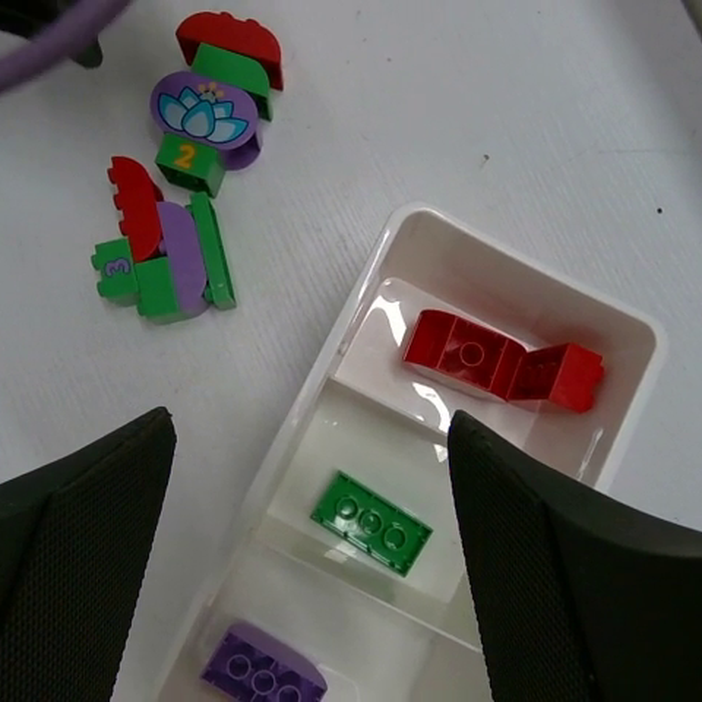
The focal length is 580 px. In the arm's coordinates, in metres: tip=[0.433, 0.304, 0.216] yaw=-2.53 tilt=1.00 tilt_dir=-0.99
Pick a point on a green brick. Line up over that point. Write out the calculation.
Green brick: at (350, 511)
Going straight down, the gripper lands at: (307, 424)
Gap right in the image ≈ 0.025 m
Gap up in the image ≈ -0.050 m
Image right, in the arm's axes = (cos(yaw), sin(yaw)) = (cos(-2.53), sin(-2.53)) = (-0.819, -0.574)
Image up, in the arm's axes = (-sin(yaw), cos(yaw)) = (0.574, -0.819)
Move = gap right × image right + gap up × image up = 0.025 × (-0.819, -0.574) + (-0.050) × (0.574, -0.819) = (-0.049, 0.027) m
Target = tip + move = (0.433, 0.304) + (-0.049, 0.027) = (0.384, 0.331) m
Length of the move = √((-0.049)² + 0.027²) = 0.056 m
Lined up before moving (within 0.02 m)? 0.056 ≥ 0.02, so no
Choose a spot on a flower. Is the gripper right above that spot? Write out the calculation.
Flower: at (201, 116)
Going straight down, the gripper lands at: (307, 424)
Gap right in the image ≈ -0.062 m
Gap up in the image ≈ 0.174 m
Image right, in the arm's axes = (cos(yaw), sin(yaw)) = (cos(-2.53), sin(-2.53)) = (-0.819, -0.574)
Image up, in the arm's axes = (-sin(yaw), cos(yaw)) = (0.574, -0.819)
Move = gap right × image right + gap up × image up = -0.062 × (-0.819, -0.574) + 0.174 × (0.574, -0.819) = (0.151, -0.107) m
Target = tip + move = (0.433, 0.304) + (0.151, -0.107) = (0.584, 0.197) m
Length of the move = √(0.151² + (-0.107)²) = 0.185 m
Lined up (within 0.02 m)? 0.185 ≥ 0.02, so no
